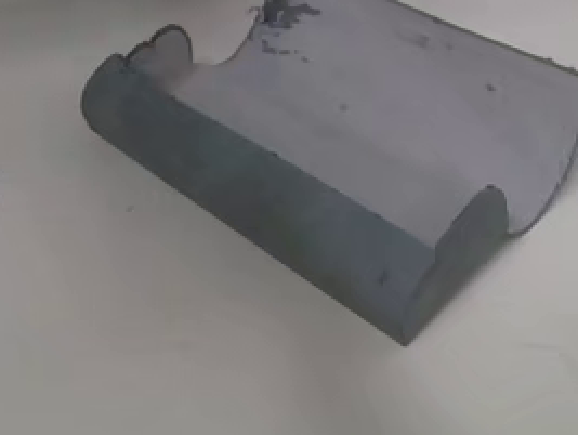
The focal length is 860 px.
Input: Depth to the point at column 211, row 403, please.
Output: Measured from the camera, the point at column 211, row 403 is 23.5 cm away.
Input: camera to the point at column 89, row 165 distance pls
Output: Relative to the camera, the point at column 89, row 165 sits at a depth of 31.1 cm.
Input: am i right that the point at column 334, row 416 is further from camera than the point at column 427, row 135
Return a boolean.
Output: false
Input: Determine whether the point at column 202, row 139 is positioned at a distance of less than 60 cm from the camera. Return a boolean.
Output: true
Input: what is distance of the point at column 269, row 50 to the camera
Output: The point at column 269, row 50 has a depth from the camera of 36.0 cm.
